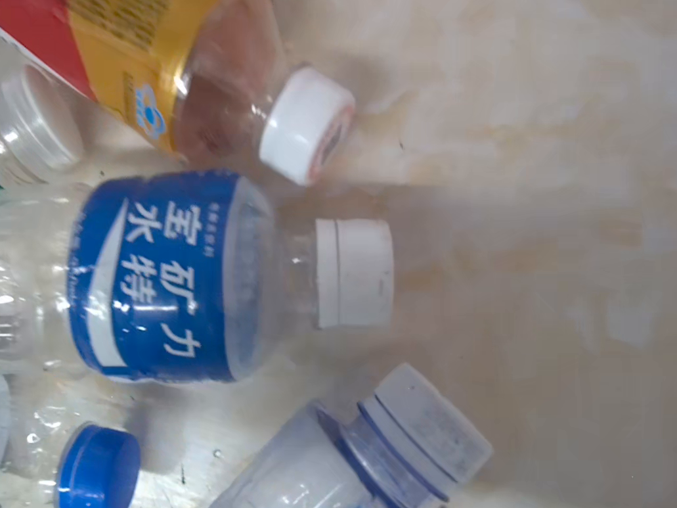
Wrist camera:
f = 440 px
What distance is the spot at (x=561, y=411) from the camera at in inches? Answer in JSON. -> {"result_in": 6.4}
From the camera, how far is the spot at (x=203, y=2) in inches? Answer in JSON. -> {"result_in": 4.8}
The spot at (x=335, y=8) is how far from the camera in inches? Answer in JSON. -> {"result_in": 7.1}
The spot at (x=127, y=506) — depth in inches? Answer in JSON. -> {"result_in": 5.4}
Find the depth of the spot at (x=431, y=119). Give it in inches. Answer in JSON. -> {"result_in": 6.8}
